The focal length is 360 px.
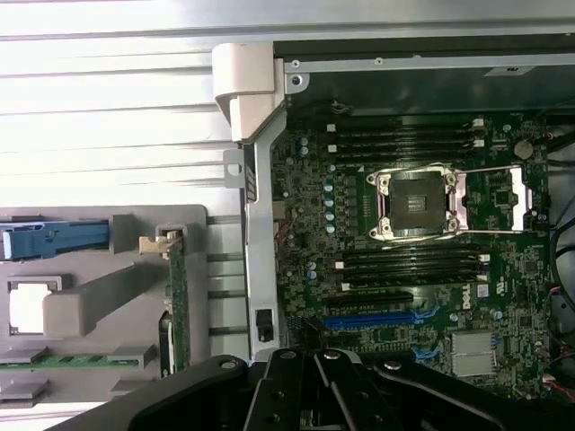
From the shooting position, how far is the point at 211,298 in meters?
0.379

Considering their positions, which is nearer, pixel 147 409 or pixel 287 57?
pixel 147 409

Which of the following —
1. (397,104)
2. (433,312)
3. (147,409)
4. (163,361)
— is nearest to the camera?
(147,409)

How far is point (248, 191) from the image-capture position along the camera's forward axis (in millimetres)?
224

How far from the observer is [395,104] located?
326 mm

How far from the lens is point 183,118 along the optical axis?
1.214 feet

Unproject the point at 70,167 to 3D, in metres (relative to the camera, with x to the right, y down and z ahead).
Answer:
(-0.228, -0.055, 0.370)

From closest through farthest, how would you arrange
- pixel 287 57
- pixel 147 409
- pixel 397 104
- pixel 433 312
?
1. pixel 147 409
2. pixel 287 57
3. pixel 397 104
4. pixel 433 312

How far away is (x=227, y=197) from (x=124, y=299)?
0.458 ft

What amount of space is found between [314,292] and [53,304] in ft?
0.738

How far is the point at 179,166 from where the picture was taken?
1.223 ft

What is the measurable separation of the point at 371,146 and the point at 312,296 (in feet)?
0.537

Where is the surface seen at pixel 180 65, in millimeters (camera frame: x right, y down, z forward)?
(-111, -161, 367)

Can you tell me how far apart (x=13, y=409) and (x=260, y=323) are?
318mm

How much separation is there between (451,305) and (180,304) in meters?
0.273

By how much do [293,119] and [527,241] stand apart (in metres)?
0.276

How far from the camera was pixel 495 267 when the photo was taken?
0.367 metres

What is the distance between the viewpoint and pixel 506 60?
8.22 inches

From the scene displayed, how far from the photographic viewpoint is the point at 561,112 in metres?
0.367

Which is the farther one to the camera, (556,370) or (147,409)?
(556,370)

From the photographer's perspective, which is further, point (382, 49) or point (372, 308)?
point (372, 308)

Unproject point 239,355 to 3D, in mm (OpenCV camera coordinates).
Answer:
(-51, 146, 379)

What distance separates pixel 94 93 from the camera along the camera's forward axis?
36.7 centimetres
